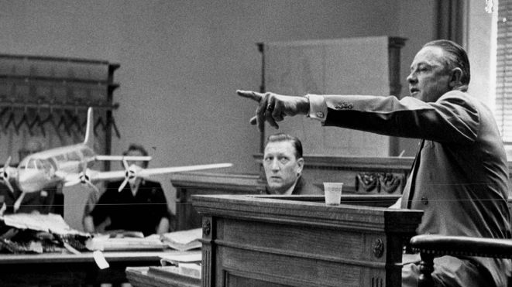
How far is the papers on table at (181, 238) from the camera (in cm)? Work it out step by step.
Edges: (161, 241), (202, 234)
Physical span ≈ 21.0 cm
Span in the image = √((202 − 161)² + (241 − 234)²) = 42 px
Focal length ≈ 920 px
Depth = focal length × physical span ÷ span in the image = 920 × 21.0 ÷ 42 = 460.0 cm
